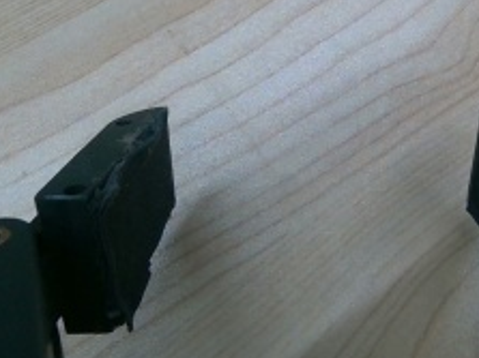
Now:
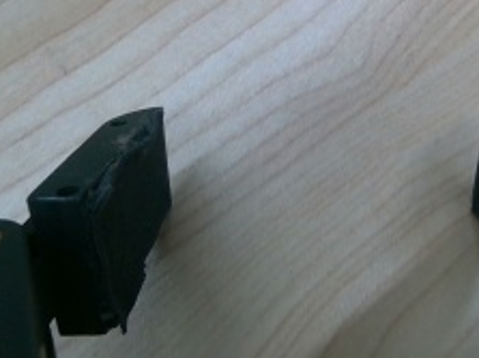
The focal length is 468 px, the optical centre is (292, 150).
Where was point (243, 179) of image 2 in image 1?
[354, 155]
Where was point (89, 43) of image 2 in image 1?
[207, 28]
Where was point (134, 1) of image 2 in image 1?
out of view
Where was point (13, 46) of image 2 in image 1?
[138, 26]
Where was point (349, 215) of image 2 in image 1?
[453, 194]
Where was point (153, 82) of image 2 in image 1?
[268, 65]
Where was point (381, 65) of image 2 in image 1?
out of view
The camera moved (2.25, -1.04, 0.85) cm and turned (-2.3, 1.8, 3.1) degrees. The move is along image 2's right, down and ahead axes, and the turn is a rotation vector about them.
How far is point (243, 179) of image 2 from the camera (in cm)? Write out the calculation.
Match in image 1: (354, 155)
Lens distortion: small
With the camera's turn undone = (354, 155) rotated by (2.3, -1.8, -3.1) degrees = (339, 133)
Shift in x = 339 − 243 = 96 px
Pixels from centre = 339 − 292 = 47 px
Depth = (focal length × move right − pixels from centre × move ahead) ÷ shift = (468 × 2.25 − 47 × 0.85) ÷ 96 = (1053 − 39.95) ÷ 96 = 1013.05 ÷ 96 = 10.6 cm
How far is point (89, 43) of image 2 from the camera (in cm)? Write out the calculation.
Match in image 1: (207, 28)
Lens distortion: small
With the camera's turn undone = (207, 28) rotated by (2.3, -1.8, -3.1) degrees = (184, 12)
Shift in x = 184 − 89 = 95 px
Pixels from centre = 184 − 292 = -108 px
Depth = (focal length × move right − pixels from centre × move ahead) ÷ shift = (468 × 2.25 − (-108) × 0.85) ÷ 95 = (1053 − (-91.8)) ÷ 95 = 1144.8 ÷ 95 = 12.1 cm
